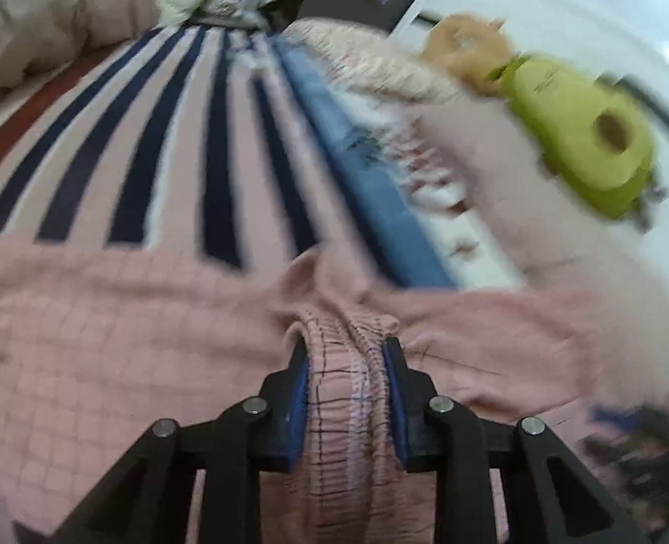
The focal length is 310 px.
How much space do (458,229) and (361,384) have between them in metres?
0.288

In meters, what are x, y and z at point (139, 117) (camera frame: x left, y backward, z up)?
(0.235, -0.280, 0.182)

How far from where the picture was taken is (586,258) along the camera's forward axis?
0.284m

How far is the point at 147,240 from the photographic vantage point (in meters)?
0.190

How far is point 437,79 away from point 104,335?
80.4cm

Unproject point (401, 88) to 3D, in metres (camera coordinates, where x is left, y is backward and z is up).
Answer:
(-0.145, -0.584, 0.407)

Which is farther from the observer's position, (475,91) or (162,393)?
(475,91)

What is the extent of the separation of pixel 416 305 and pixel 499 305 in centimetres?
8.1

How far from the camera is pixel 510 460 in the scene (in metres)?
0.060

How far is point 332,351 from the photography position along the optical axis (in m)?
0.111

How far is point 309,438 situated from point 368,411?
0.023 m

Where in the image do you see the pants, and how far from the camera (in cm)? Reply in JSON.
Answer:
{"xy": [99, 330], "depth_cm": 12.9}

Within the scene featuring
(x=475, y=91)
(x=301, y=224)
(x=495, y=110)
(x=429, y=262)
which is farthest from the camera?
(x=475, y=91)

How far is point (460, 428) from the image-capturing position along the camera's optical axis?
64 mm

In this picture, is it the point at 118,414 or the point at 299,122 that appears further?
the point at 299,122

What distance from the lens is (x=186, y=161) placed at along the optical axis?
0.259 meters

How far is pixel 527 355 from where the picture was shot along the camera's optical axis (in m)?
0.200

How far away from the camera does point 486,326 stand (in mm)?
214
